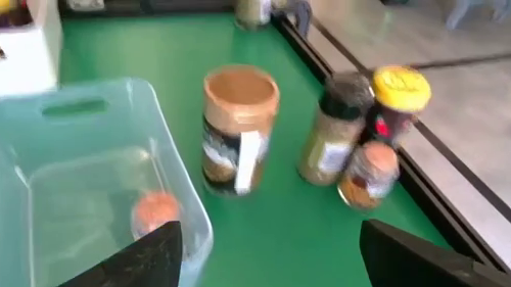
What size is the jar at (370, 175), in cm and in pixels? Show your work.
Actual size ≈ 6.8 cm
Opposite edges: (354, 206), (387, 145)
Apparent size = √((387 - 354)² + (206 - 145)²) = 69 px
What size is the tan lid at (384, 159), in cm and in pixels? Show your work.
Actual size ≈ 3.6 cm
Opposite edges: (366, 144), (397, 169)
Apparent size = √((397 - 366)² + (169 - 144)²) = 40 px
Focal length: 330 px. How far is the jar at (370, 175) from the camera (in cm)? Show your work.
Distance = focal length · actual size / apparent size = 330 · 6.8 / 69 = 32.5 cm
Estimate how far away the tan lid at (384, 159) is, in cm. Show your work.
Distance = focal length · actual size / apparent size = 330 · 3.6 / 40 = 29.7 cm
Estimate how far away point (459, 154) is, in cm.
177.4
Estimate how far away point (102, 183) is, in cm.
32.7
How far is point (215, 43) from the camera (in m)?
0.528
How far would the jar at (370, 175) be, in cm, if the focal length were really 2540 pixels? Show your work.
Distance = focal length · actual size / apparent size = 2540 · 6.8 / 69 = 250.3 cm
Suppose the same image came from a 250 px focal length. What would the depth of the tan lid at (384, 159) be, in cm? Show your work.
Distance = focal length · actual size / apparent size = 250 · 3.6 / 40 = 22.5 cm
